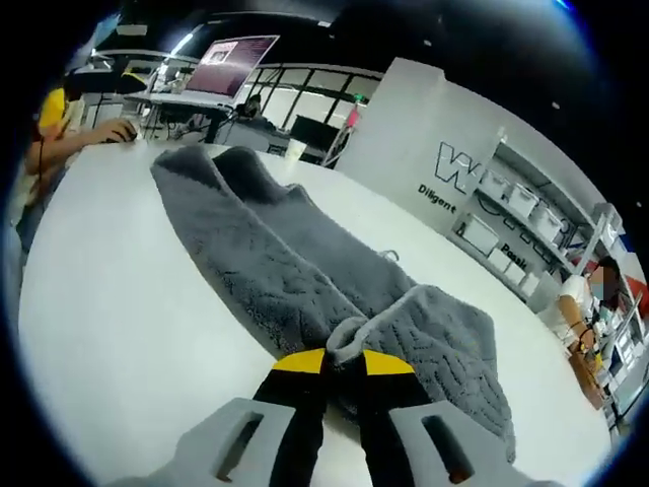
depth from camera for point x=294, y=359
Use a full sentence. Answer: The distance between the lens and point x=294, y=359 is 9.0 centimeters.
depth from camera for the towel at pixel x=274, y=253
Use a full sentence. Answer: The distance between the lens and the towel at pixel x=274, y=253 is 19.6 centimeters.
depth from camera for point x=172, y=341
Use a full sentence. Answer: The distance between the lens and point x=172, y=341 is 9.1 centimeters.
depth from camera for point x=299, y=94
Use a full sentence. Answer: The distance between the lens and point x=299, y=94 is 362.7 centimeters.
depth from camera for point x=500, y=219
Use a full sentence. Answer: The distance between the lens and point x=500, y=219 is 201.0 centimeters.
